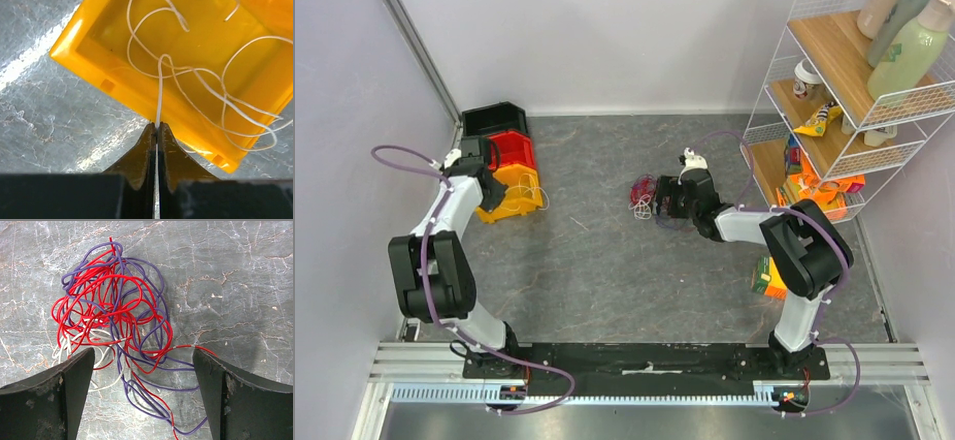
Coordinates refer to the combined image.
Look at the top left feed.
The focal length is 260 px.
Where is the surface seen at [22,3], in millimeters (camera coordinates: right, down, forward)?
(-93, -80, 191)

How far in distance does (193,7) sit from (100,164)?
16.6cm

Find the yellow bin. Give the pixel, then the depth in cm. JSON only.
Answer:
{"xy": [287, 11], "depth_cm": 16.2}

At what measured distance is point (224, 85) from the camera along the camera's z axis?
0.754 feet

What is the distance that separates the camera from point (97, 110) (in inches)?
9.03

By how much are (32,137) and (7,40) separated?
0.278 ft

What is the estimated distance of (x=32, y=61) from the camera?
20.7 cm

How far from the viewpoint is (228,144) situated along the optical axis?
203 mm

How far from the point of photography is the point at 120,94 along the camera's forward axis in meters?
0.146

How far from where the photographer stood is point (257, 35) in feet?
0.712

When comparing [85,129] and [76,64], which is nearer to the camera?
[76,64]

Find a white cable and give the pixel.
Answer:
[160,94]

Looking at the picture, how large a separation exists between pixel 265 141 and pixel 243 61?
96mm

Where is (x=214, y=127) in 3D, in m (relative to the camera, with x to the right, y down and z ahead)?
(0.062, 0.016, 0.228)

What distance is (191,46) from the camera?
0.704 ft

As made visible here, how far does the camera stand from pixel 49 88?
0.713ft

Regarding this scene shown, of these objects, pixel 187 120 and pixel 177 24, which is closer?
pixel 187 120

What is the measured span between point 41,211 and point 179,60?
0.198 meters

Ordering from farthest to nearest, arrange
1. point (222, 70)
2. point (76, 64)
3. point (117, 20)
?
point (222, 70), point (117, 20), point (76, 64)
